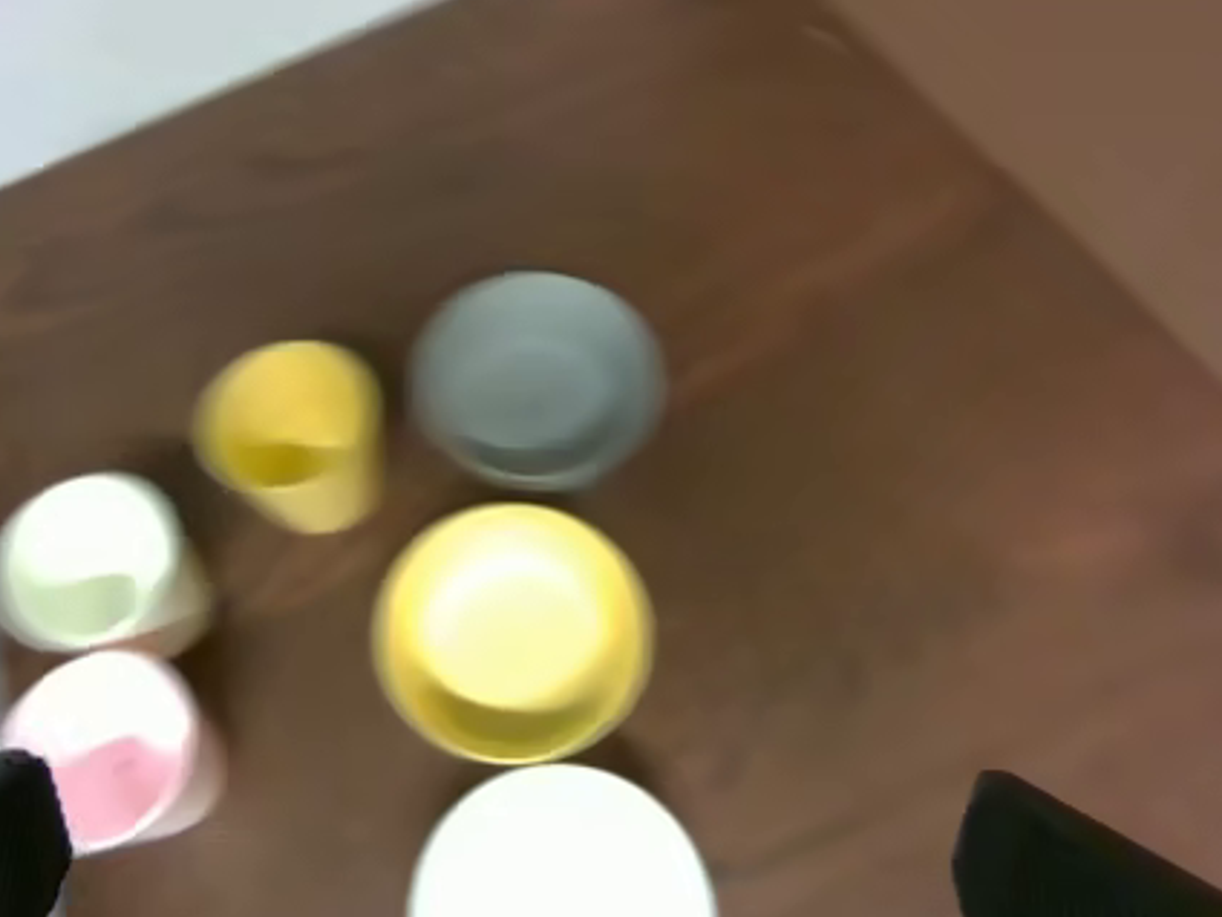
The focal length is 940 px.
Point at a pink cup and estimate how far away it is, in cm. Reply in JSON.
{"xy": [105, 719], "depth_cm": 41.8}
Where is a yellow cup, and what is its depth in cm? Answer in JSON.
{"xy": [514, 612], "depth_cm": 46.8}
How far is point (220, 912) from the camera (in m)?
0.423
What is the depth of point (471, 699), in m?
0.452
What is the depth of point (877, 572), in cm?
46.8
